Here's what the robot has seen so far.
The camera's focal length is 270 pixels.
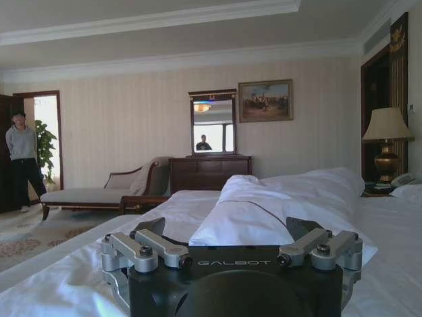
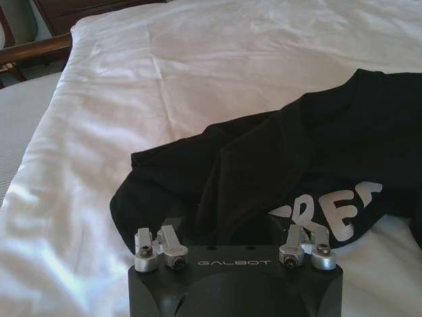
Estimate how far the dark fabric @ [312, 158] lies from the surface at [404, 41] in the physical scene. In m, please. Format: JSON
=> {"answer_m": 0.53}
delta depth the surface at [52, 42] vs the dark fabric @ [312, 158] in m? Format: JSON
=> {"answer_m": 1.02}
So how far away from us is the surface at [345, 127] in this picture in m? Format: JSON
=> {"answer_m": 0.30}
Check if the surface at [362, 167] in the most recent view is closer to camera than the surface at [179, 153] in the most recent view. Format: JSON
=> {"answer": true}
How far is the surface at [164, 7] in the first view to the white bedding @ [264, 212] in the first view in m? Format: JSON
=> {"answer_m": 3.07}
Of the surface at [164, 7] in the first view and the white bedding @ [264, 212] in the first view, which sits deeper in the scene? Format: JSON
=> {"answer": "surface at [164, 7] in the first view"}
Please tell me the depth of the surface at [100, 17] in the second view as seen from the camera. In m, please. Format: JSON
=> {"answer_m": 1.24}
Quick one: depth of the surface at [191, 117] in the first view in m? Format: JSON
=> {"answer_m": 4.15}
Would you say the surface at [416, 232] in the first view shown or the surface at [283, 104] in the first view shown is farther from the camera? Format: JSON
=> {"answer": "surface at [283, 104] in the first view shown"}
